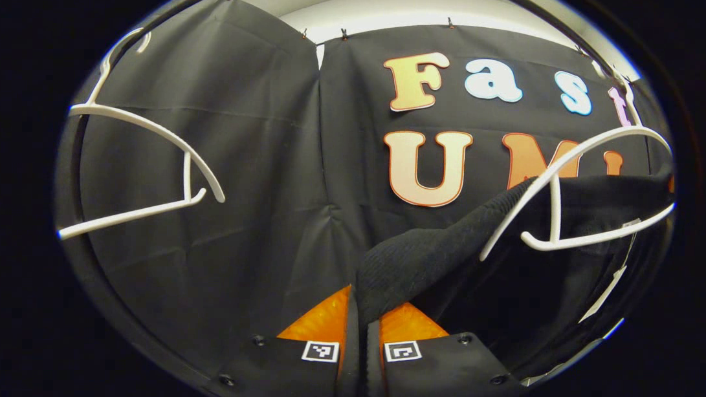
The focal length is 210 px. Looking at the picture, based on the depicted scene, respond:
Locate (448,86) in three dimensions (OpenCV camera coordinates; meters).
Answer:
(0.391, -0.530, 0.675)

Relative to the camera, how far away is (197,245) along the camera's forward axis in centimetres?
42.9

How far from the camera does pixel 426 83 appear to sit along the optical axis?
0.722m

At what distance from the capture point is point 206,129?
0.445 metres

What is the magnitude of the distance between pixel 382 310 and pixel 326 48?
1.391 meters

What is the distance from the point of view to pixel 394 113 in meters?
0.807

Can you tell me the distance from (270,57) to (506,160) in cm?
105.3

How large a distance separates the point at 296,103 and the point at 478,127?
76.9cm

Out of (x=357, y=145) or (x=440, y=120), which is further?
(x=357, y=145)

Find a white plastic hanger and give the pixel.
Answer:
(554, 215)

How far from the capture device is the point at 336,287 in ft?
3.217

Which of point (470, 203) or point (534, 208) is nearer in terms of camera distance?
point (534, 208)

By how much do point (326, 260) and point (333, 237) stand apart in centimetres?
13.1

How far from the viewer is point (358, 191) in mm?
960

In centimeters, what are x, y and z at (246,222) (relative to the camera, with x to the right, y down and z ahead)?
(-34.2, 8.8, 59.7)

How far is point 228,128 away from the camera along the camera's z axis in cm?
51.9

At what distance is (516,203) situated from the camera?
0.114m

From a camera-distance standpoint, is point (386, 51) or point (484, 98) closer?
point (484, 98)
